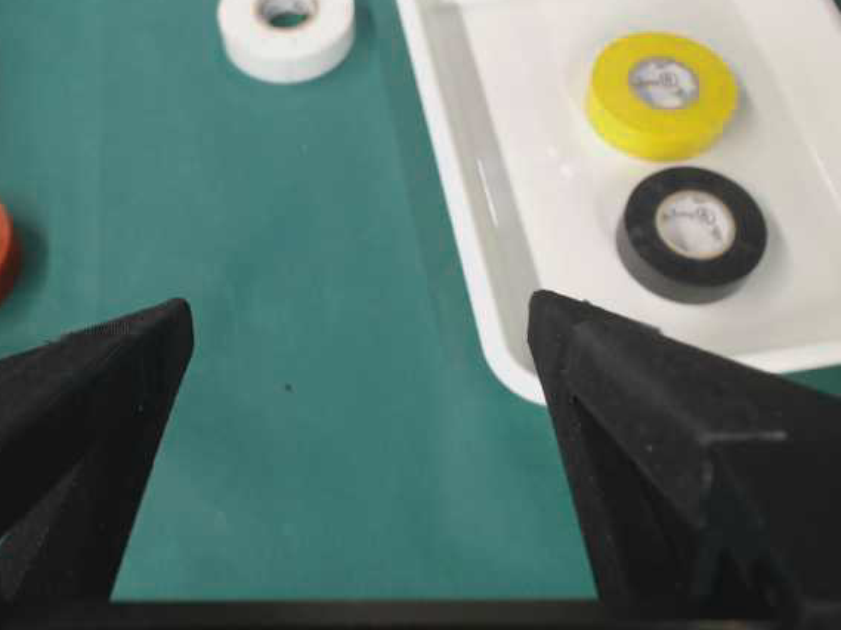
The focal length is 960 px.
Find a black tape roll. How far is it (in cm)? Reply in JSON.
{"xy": [690, 231], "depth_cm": 45.5}
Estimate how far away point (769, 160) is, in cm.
48.5
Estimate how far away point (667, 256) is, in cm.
43.5
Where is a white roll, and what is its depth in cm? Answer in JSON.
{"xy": [284, 12], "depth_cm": 54.5}
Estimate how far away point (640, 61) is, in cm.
49.4
